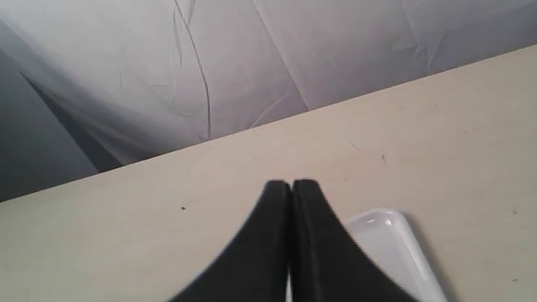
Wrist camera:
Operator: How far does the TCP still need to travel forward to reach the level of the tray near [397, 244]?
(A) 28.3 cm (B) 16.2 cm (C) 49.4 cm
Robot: (A) 28.3 cm
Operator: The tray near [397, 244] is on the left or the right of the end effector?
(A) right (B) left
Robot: (A) right
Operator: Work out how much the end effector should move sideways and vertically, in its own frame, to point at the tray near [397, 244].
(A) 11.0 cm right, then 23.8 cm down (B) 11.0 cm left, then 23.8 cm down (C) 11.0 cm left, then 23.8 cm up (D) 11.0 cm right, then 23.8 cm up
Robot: (A) 11.0 cm right, then 23.8 cm down
